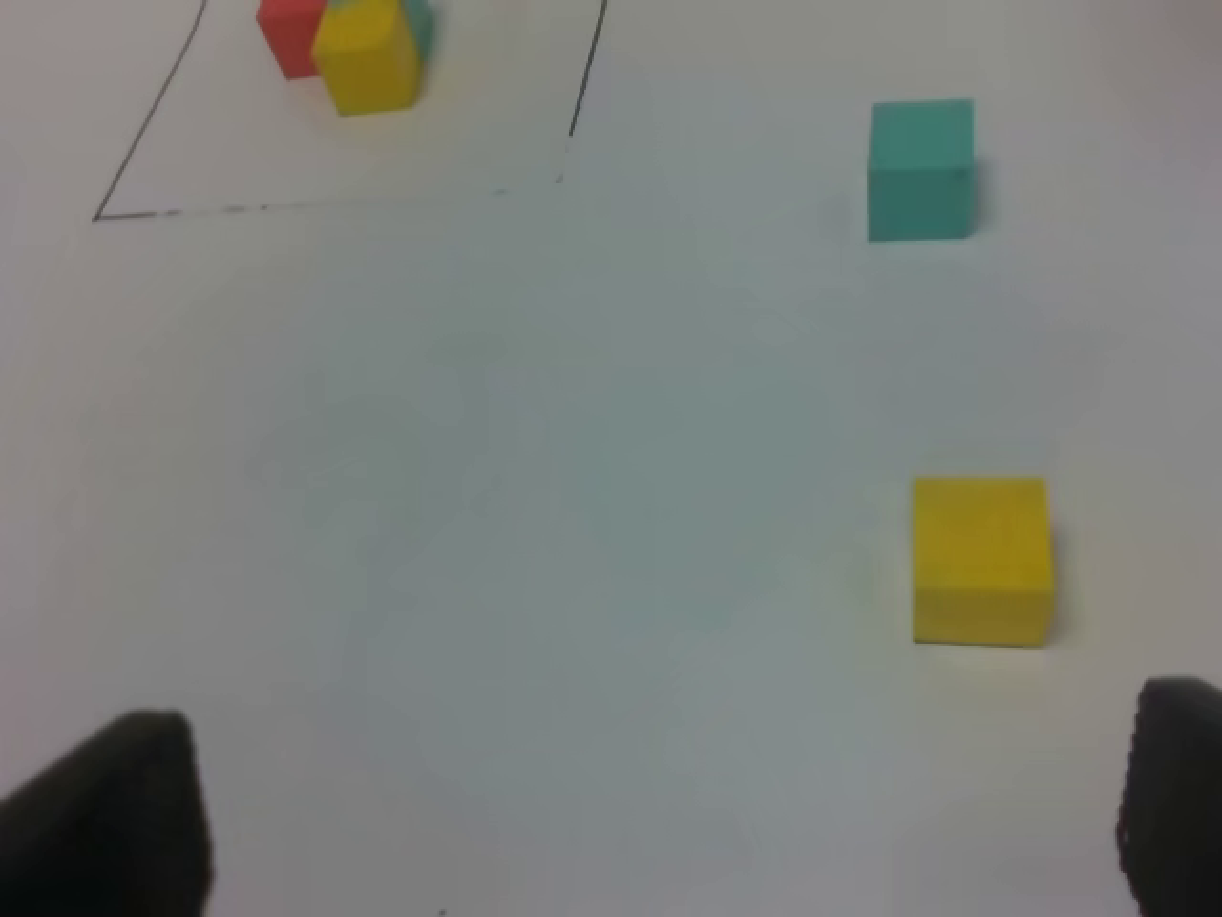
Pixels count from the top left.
Question: Can I get the width of the teal cube at column 921, row 169?
[A] 2.2 inches
[B] 1.5 inches
Answer: B

Question: How far away from the viewer does the yellow cube at column 982, row 558 sit?
[A] 18.7 inches
[B] 13.3 inches
Answer: B

Question: The teal cube at column 921, row 169 to the yellow cube at column 982, row 558, how far?
[A] 4.0 inches
[B] 6.6 inches
[C] 10.9 inches
Answer: B

